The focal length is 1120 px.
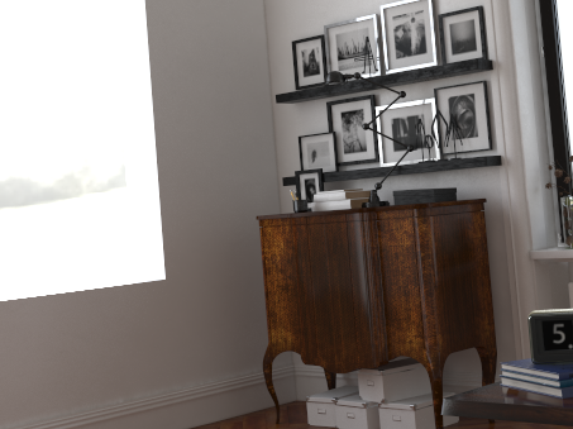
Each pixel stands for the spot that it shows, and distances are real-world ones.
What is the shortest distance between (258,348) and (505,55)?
242cm

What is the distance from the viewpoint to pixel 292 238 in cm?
631

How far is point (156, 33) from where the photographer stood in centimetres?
661

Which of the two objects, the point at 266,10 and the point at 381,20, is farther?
the point at 266,10

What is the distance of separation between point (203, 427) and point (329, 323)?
43.1 inches

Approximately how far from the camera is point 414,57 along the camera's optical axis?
6.45 meters

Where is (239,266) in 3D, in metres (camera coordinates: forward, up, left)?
(7.01, -0.32, 0.29)

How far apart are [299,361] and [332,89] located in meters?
1.79

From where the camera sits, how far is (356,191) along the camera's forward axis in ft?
21.0

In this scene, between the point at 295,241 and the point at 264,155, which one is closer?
the point at 295,241

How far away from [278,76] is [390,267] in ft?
6.17

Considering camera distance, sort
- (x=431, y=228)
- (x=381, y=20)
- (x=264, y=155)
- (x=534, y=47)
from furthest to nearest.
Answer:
(x=264, y=155), (x=381, y=20), (x=534, y=47), (x=431, y=228)

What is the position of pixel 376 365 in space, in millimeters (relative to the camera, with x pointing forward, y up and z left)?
(5946, -786, -470)

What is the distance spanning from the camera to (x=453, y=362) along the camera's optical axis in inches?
254

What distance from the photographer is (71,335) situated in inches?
239

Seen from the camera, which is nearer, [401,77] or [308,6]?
[401,77]

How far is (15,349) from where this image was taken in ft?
19.1

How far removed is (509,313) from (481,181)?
0.73 metres

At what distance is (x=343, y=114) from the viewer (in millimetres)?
6851

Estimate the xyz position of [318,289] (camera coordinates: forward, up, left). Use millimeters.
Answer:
(6179, -406, -173)

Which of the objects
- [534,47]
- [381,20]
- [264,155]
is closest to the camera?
[534,47]

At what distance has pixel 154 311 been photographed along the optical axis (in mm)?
6506

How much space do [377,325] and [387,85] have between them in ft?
4.74
